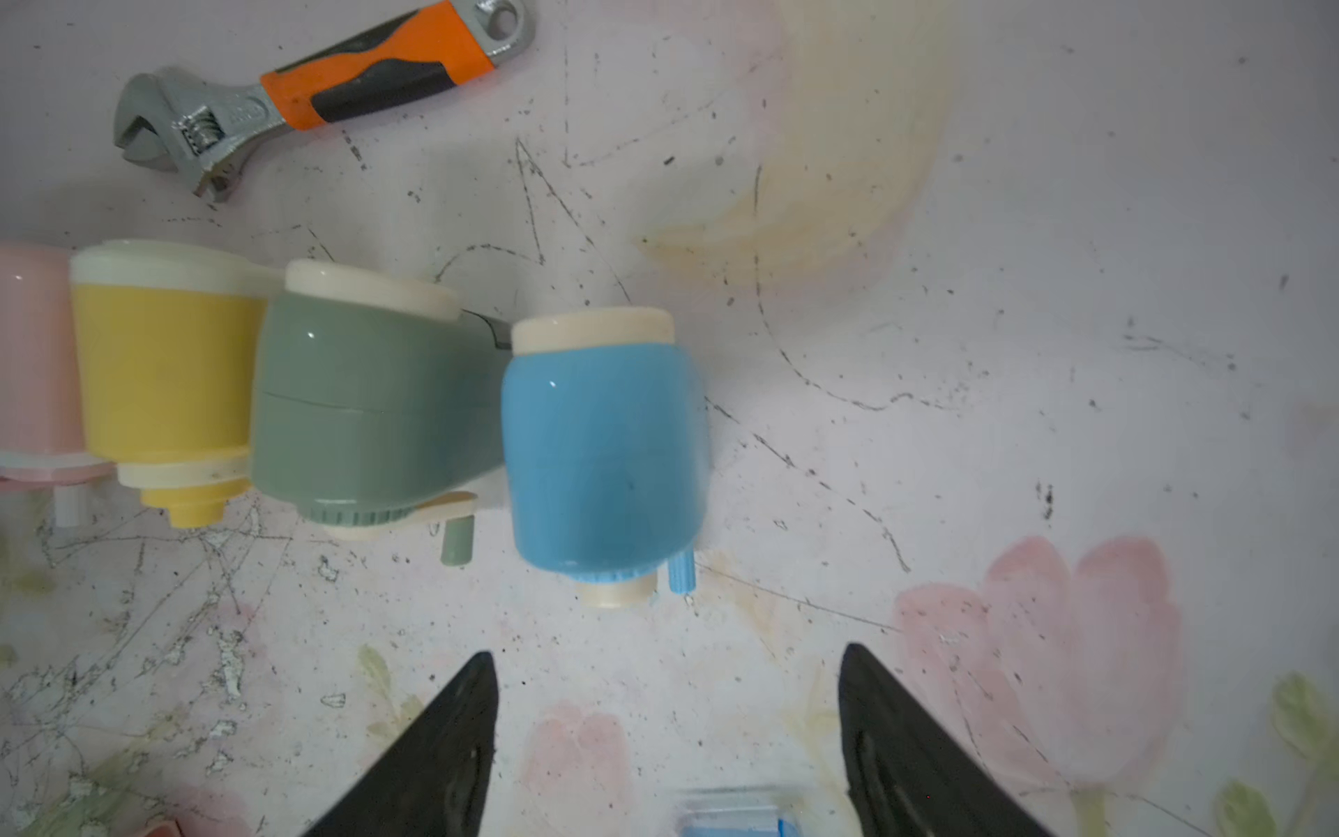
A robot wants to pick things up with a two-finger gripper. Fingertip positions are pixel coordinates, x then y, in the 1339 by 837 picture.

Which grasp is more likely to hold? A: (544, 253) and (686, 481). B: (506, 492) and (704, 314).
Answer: B

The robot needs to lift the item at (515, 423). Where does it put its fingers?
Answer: [[501, 467], [743, 438]]

